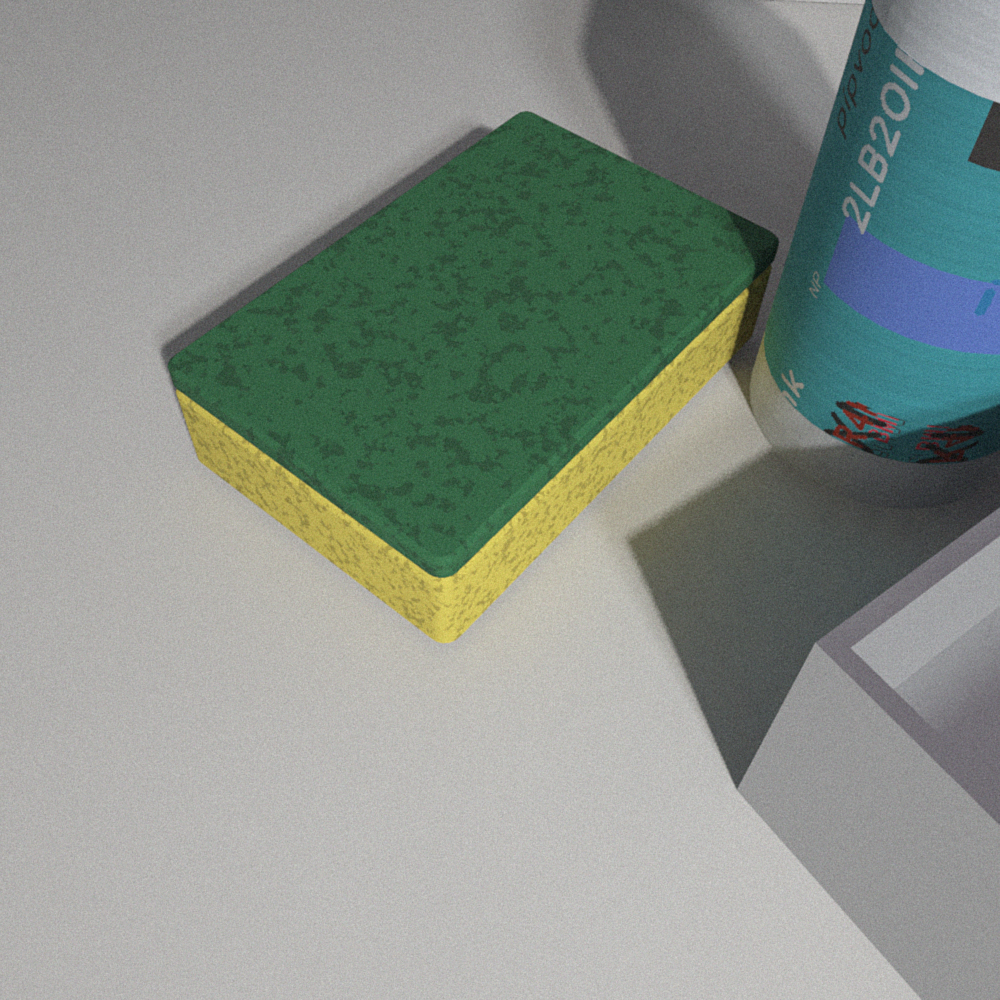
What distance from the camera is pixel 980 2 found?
14.3 centimetres

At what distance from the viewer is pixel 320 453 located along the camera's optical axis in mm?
188

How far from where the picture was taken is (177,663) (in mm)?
196

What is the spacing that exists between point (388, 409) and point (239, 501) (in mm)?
44

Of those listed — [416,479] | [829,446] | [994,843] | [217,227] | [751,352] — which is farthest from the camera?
[217,227]

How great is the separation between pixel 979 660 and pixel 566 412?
89mm

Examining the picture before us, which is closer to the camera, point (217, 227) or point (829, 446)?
point (829, 446)

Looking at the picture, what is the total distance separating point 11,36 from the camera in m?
0.317

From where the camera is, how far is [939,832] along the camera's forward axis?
0.139m

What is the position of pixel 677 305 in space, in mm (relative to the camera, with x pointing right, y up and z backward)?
(35, 39, -212)

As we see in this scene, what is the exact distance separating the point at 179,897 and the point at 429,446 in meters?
0.085

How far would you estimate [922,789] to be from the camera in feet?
0.451

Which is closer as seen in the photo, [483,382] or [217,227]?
[483,382]

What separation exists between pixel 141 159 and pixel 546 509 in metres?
0.163

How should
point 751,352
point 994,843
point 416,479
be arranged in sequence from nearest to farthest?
point 994,843 → point 416,479 → point 751,352

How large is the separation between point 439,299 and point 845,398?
0.081m

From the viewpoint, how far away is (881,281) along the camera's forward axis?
18.2cm

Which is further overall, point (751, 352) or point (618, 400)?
point (751, 352)

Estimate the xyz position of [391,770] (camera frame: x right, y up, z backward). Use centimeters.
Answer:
(-1.9, -4.7, -18.5)

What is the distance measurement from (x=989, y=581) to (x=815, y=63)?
0.202 m

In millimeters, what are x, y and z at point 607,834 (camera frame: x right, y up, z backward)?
(18, -56, -179)

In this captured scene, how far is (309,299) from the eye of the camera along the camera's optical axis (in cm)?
21.1

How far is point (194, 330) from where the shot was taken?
0.810 ft
